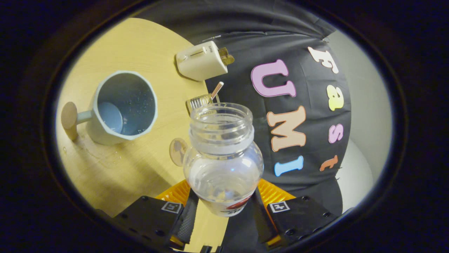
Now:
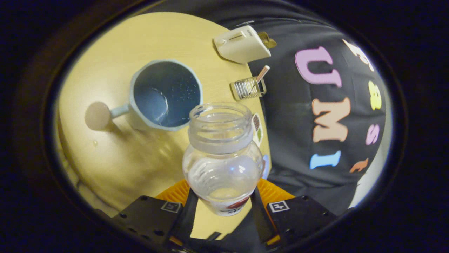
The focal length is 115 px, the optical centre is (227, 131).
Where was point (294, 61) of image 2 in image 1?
[249, 76]
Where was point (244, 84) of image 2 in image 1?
[199, 101]
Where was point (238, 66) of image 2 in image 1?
[195, 83]
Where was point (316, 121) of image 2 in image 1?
[273, 132]
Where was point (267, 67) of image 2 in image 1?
[221, 83]
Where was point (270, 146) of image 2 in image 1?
hidden
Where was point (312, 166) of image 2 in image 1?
[277, 174]
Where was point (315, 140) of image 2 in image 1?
[274, 149]
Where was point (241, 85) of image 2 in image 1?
[196, 103]
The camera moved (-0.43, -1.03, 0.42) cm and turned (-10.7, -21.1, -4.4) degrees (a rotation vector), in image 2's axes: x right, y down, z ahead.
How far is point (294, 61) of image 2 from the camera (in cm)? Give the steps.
Same point in image 1: (249, 76)
Lens distortion: too large to triangulate
Depth by eye ≈ 50.4 cm
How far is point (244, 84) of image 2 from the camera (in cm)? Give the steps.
Same point in image 1: (199, 101)
Lens distortion: too large to triangulate
Depth by eye ≈ 34.1 cm
